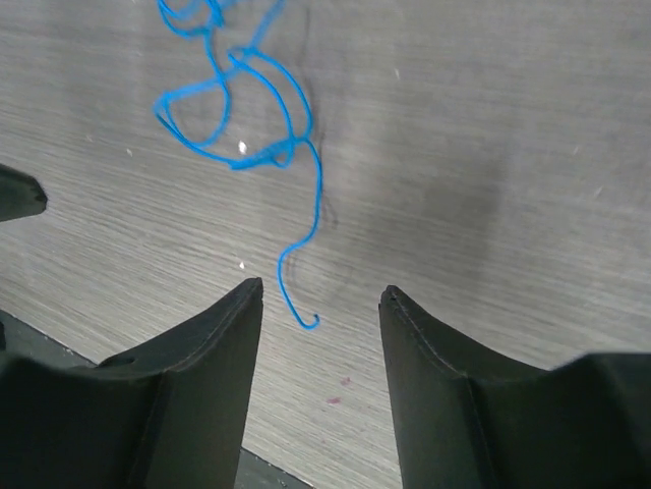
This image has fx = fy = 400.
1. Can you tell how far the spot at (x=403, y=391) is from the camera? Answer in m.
about 0.107 meters
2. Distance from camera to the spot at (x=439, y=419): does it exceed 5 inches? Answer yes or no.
no
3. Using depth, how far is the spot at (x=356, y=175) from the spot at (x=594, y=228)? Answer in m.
about 0.092 meters
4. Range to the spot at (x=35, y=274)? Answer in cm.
about 30.9 centimeters
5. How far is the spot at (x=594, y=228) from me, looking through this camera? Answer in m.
about 0.140 meters
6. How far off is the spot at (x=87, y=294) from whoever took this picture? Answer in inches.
about 11.2 inches
